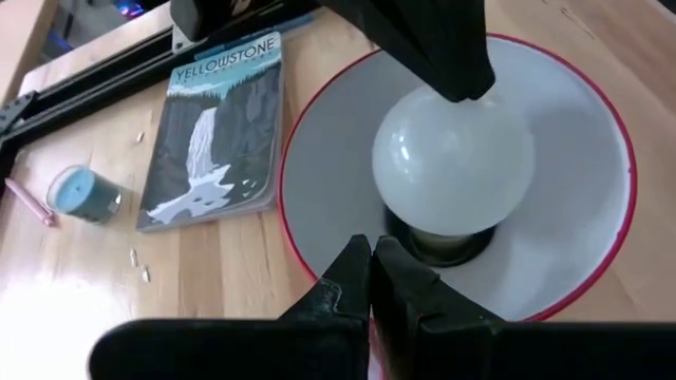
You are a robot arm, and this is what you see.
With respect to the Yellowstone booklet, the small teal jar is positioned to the left in the frame.
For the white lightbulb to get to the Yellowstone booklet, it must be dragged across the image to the left.
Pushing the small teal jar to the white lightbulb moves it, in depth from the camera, closer
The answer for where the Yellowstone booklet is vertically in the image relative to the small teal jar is up.
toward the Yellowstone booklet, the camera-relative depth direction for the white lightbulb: farther
